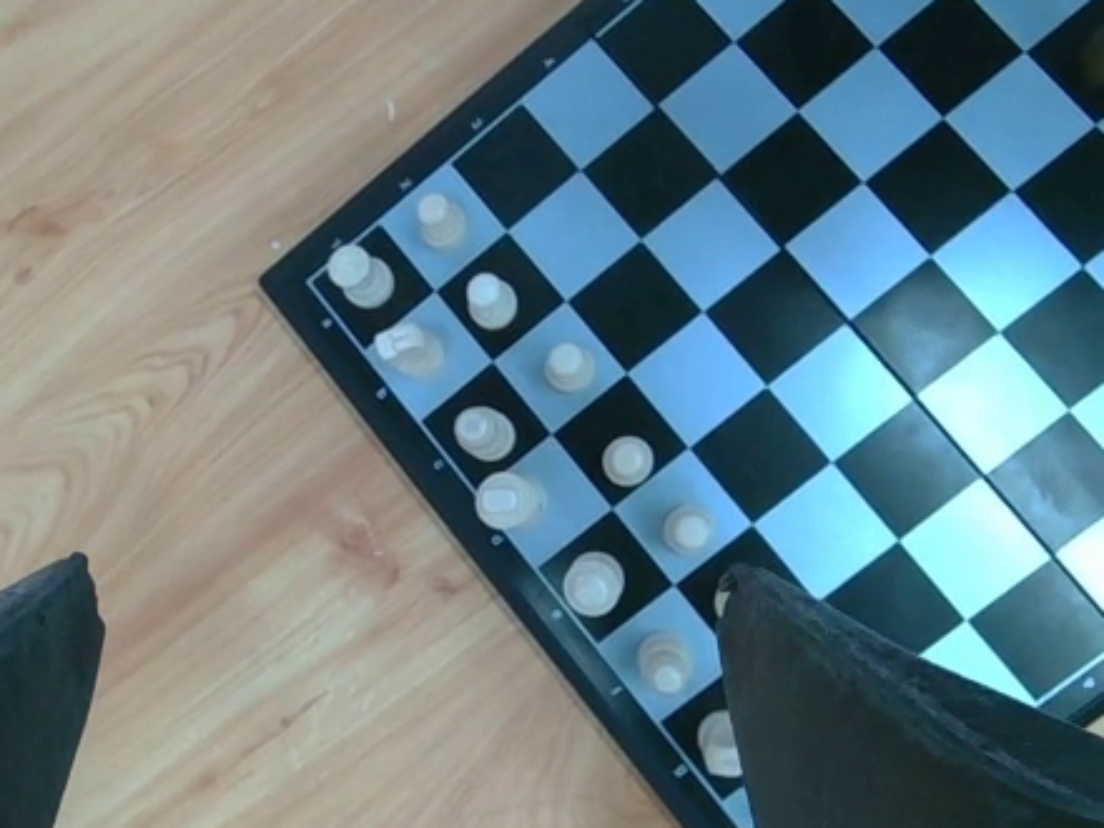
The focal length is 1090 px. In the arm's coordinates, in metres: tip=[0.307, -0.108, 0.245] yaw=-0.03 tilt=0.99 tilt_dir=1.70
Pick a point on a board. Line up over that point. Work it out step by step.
Board: at (1022, 412)
Going straight down, the gripper lands at: (555, 569)
Offset right in the picture ≈ 0.144 m
Offset up in the picture ≈ 0.051 m
Picture right, in the arm's axes = (cos(yaw), sin(yaw)) = (cos(-0.03), sin(-0.03)) = (1.000, -0.030)
Picture up, in the arm's axes = (-sin(yaw), cos(yaw)) = (0.030, 1.000)
Move = offset right × picture right + offset up × picture up = 0.144 × (1.000, -0.030) + 0.051 × (0.030, 1.000) = (0.146, 0.047) m
Target = tip + move = (0.307, -0.108) + (0.146, 0.047) = (0.453, -0.061) m
Length of the move = √(0.146² + 0.047²) = 0.153 m
Lined up to begin with (within 0.02 m)? 0.153 ≥ 0.02, so no
